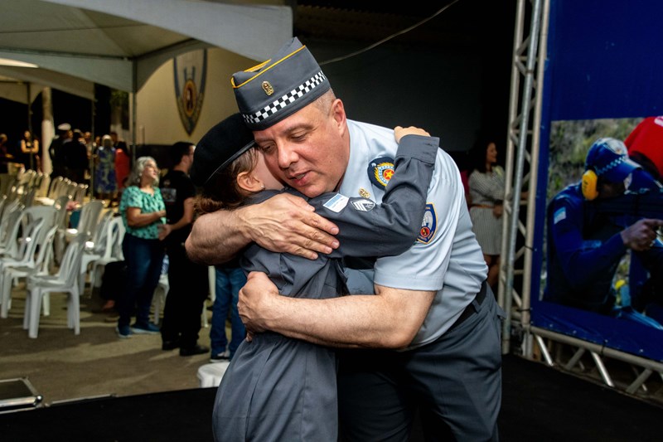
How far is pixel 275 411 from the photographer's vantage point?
4.22 ft

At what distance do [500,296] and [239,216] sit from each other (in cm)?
327

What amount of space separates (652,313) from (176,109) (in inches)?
333

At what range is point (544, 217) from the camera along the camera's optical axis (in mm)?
4164

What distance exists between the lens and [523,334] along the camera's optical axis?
430 centimetres

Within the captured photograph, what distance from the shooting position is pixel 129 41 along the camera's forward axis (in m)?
7.19

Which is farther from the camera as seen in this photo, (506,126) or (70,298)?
(506,126)

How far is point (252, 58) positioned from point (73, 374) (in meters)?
2.51

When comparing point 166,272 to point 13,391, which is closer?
point 13,391

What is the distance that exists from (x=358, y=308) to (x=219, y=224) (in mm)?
382

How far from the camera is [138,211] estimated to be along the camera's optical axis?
504cm

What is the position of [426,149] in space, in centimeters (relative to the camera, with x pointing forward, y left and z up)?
(141, -20, 15)

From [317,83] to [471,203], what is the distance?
4.63m

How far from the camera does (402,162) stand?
1.39m

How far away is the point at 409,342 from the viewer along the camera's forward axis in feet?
4.50

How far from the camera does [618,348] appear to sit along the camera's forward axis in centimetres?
369

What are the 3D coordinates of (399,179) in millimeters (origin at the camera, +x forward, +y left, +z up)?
(1347, -137, 83)

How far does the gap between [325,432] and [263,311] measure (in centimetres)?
27

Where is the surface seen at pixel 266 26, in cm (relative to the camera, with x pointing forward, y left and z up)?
(484, 47, 140)

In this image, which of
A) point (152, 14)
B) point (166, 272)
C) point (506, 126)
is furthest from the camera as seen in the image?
point (506, 126)

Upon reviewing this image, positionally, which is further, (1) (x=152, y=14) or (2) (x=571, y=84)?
(1) (x=152, y=14)

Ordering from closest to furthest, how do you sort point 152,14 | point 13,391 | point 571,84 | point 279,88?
point 279,88
point 13,391
point 571,84
point 152,14

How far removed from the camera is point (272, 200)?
1.39m
